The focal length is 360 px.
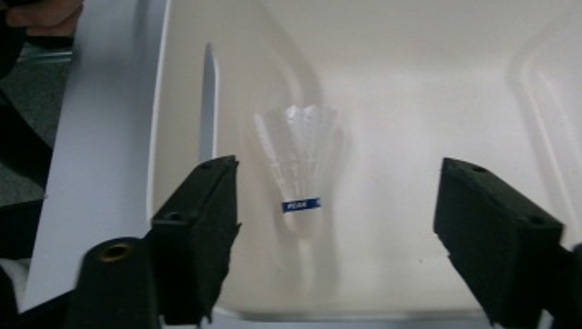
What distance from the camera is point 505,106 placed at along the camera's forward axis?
26.7cm

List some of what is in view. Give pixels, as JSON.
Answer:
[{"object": "shuttlecock", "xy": [304, 162]}]

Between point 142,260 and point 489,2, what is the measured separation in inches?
10.43

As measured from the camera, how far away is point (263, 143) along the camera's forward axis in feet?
0.749

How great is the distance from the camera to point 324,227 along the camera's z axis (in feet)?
0.803

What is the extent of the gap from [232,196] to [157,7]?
0.993ft

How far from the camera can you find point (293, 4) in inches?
8.87

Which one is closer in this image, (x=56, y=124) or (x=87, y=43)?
(x=87, y=43)

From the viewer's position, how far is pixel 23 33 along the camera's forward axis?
246 millimetres

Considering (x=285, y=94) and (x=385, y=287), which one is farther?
(x=285, y=94)

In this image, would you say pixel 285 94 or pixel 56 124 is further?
pixel 56 124

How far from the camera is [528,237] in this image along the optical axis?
0.215 feet

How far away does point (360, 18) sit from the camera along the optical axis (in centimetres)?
24.2

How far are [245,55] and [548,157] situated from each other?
22.4 centimetres

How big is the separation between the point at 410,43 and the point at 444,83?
0.045 metres

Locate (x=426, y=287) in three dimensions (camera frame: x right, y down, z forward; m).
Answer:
(0.086, 0.078, 0.225)

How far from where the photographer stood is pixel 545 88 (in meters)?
0.266

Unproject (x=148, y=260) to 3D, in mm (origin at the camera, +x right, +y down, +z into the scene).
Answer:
(-26, 18, 66)
